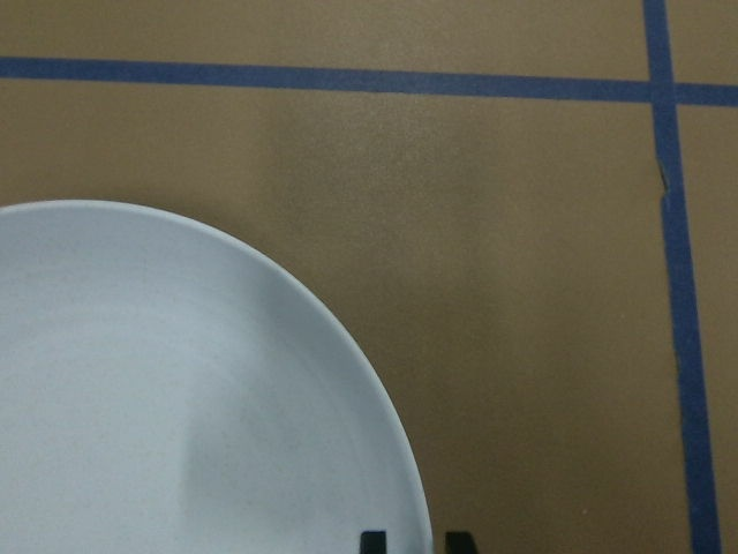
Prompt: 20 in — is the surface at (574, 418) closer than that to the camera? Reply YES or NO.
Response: YES.

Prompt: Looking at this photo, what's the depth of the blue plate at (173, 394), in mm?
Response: Around 183 mm.

